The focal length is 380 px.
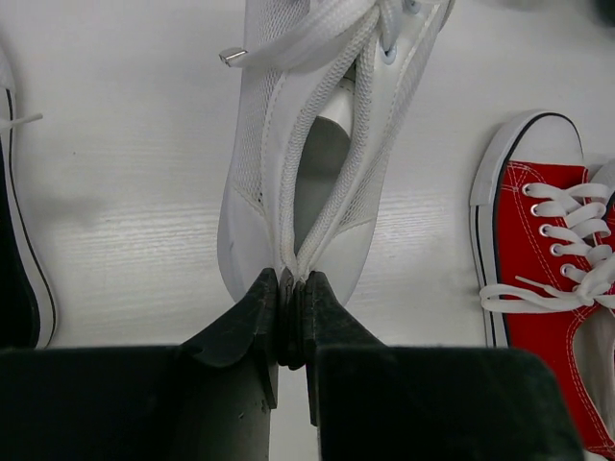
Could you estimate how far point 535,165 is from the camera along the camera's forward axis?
28.0cm

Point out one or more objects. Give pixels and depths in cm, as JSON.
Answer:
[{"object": "black shoe", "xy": [14, 269], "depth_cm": 21.1}, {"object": "all-white shoe", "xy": [317, 144], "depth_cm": 14.0}]

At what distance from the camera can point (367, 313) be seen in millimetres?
285

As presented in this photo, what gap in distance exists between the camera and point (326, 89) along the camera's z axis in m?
0.12

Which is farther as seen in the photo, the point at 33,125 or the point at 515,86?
the point at 515,86

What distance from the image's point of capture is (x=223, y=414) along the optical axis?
54 mm

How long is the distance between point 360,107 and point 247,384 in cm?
10.0

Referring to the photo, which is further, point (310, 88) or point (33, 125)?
point (33, 125)

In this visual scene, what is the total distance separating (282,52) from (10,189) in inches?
7.85

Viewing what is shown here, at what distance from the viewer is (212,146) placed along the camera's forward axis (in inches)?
10.70

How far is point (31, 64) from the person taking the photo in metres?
0.25

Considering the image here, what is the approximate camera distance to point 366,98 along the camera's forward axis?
125 mm

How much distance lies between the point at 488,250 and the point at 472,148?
0.09m

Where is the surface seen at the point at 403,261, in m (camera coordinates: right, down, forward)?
(0.073, 0.020, 0.295)

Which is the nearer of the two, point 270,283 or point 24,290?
point 270,283

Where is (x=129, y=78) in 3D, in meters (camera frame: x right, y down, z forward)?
(-0.128, -0.112, 0.263)

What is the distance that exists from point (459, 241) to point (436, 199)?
0.130 feet

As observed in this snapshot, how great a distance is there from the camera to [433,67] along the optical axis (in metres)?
0.32
